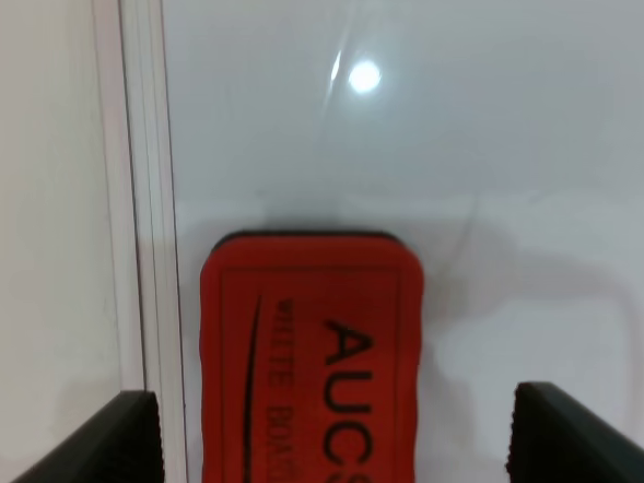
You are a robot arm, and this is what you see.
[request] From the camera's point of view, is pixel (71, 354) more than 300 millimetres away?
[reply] No.
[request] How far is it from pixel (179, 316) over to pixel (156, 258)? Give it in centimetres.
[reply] It's about 1.7 centimetres.
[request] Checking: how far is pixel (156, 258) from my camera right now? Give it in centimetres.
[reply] Depth: 17.2 centimetres.
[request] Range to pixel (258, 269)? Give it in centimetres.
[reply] 16.6 centimetres or so.
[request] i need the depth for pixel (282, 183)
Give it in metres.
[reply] It's 0.171 metres away.
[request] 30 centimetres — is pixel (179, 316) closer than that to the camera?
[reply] Yes.
